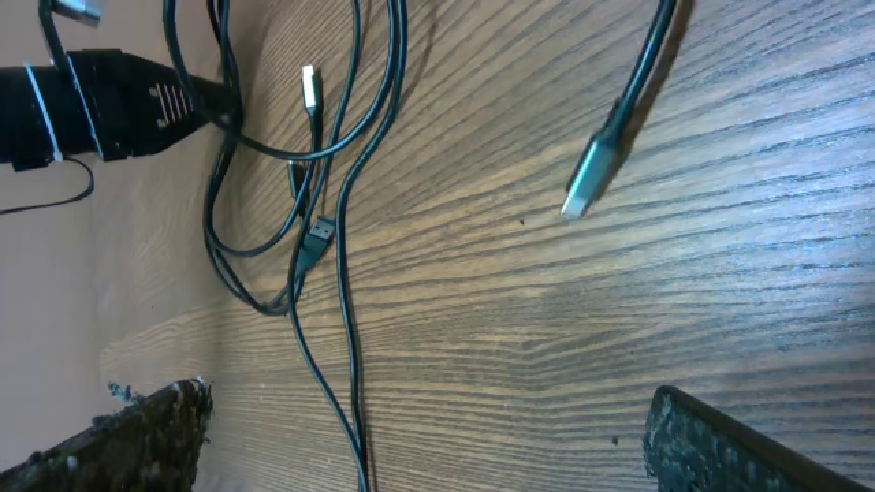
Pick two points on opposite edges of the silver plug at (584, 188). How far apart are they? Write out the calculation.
True span ≈ 3.0 cm
Edges: (570, 218), (607, 142)
Apparent span = sqrt((607 - 570)^2 + (218 - 142)^2) = 85 px
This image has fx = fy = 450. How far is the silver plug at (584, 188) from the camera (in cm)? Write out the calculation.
Distance from the camera = focal length * true span / apparent span = 450 * 3.0 / 85 = 15.9 cm
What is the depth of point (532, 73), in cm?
18.0
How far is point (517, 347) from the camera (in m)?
0.18
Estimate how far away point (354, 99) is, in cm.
26.6
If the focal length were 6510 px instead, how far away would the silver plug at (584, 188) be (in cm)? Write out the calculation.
Distance from the camera = focal length * true span / apparent span = 6510 * 3.0 / 85 = 229.8 cm
